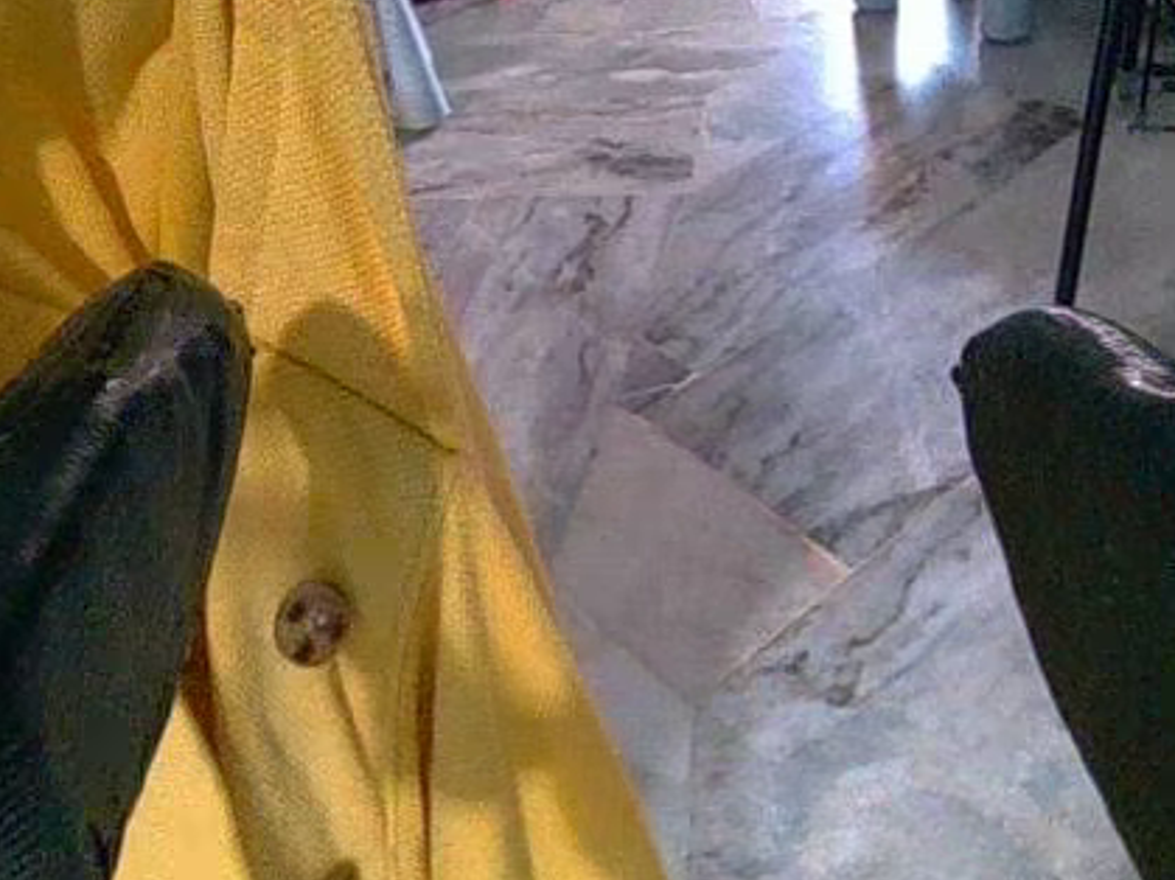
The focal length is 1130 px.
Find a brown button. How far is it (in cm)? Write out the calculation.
Location: (318, 615)
Endpoints: (289, 657), (334, 586)
Span in the image = √((334 - 289)² + (657 - 586)²) = 84 px
Actual span ≈ 1.0 cm
Distance from the camera = focal length · actual span / span in the image = 1130 · 1.0 / 84 = 13.5 cm
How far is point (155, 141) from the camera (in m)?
0.128
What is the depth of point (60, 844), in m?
0.066
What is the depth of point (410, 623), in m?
0.138
